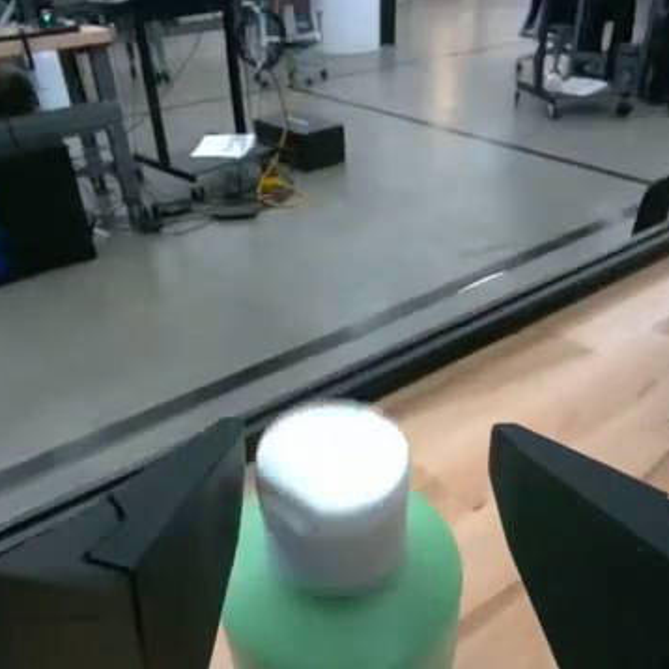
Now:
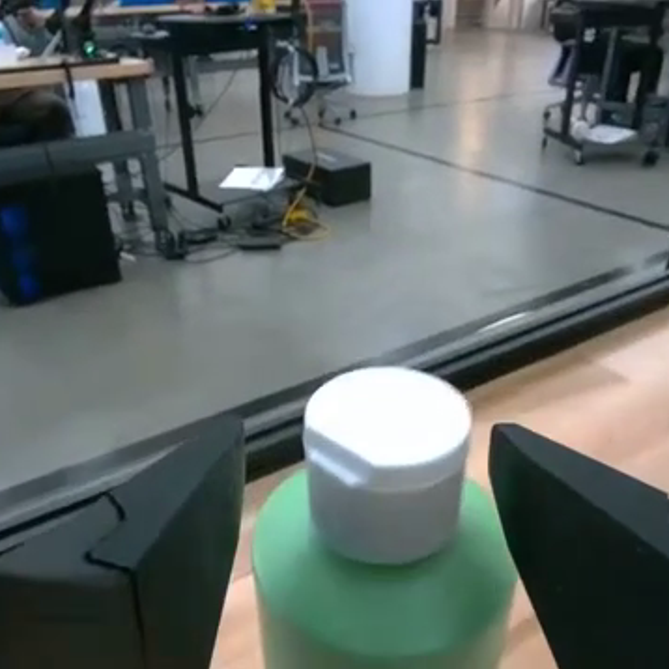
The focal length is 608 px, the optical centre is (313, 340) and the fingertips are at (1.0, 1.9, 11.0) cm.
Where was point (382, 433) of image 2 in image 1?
[332, 474]
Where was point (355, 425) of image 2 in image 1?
[309, 467]
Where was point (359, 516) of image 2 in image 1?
[310, 557]
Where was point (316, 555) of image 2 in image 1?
[274, 592]
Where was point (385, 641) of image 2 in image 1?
[340, 665]
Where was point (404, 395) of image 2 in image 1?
[350, 434]
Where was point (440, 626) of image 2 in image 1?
[390, 646]
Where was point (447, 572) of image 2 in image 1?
[394, 599]
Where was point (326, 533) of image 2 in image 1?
[282, 572]
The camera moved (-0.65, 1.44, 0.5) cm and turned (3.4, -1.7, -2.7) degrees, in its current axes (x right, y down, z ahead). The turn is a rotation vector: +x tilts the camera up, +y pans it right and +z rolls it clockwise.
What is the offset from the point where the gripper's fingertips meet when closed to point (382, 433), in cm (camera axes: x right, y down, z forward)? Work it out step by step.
In image 1: (332, 474)
Lens distortion: small
Corrected for the turn = (332, 474) rotated by (-3.4, 1.7, 2.7) degrees = (343, 514)
Shift in y = 514 − 433 = 81 px
Pixels from centre = 514 − 340 = 174 px
Depth = (focal length × move down − pixels from centre × move ahead) ÷ shift = (608 × 1.44 − 174 × 0.5) ÷ 81 = (875.52 − 87) ÷ 81 = 788.52 ÷ 81 = 9.7 cm
Right of the camera = (x − centre x) × depth ÷ focal length = (382 − 313) × 9.7 ÷ 608 = 1.1 cm
Down from the camera = (y − centre y) × depth ÷ focal length = (433 − 340) × 9.7 ÷ 608 = 1.5 cm
From the fingertips = (right, down, depth) − fingertips = (1.1, 1.5, 9.7) − (1.0, 1.9, 11.0) = (0.1, -0.4, -1.3) cm
Between the fingers? yes
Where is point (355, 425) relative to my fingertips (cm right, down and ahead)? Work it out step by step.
In image 1: (309, 467)
Lens distortion: small
Corrected for the turn = (309, 467) rotated by (-3.4, 1.7, 2.7) degrees = (320, 505)
Shift in y = 505 − 425 = 80 px
Pixels from centre = 505 − 340 = 165 px
Depth = (focal length × move down − pixels from centre × move ahead) ÷ shift = (608 × 1.44 − 165 × 0.5) ÷ 80 = (875.52 − 82.5) ÷ 80 = 793.02 ÷ 80 = 9.9 cm
Right of the camera = (x − centre x) × depth ÷ focal length = (355 − 313) × 9.9 ÷ 608 = 0.7 cm
Down from the camera = (y − centre y) × depth ÷ focal length = (425 − 340) × 9.9 ÷ 608 = 1.4 cm
From the fingertips = (right, down, depth) − fingertips = (0.7, 1.4, 9.9) − (1.0, 1.9, 11.0) = (-0.3, -0.5, -1.1) cm
Between the fingers? yes
